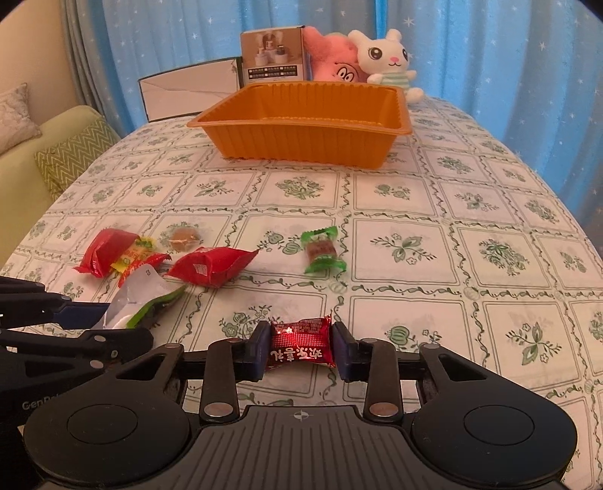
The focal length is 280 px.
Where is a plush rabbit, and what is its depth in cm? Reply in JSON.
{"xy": [388, 60], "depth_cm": 44.4}
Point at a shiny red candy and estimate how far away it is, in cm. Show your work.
Location: (299, 341)
Edges: (301, 320), (301, 361)
Size in the image = 361 - 320 = 41 px
Actual size ≈ 2.1 cm
Distance = focal length · actual size / size in the image = 280 · 2.1 / 41 = 14.3 cm
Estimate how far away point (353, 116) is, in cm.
42.6
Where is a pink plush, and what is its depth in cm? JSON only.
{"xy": [332, 56], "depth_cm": 49.0}
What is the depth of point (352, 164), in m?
0.326
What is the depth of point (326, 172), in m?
0.321
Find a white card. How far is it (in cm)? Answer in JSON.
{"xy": [188, 90], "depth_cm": 53.8}
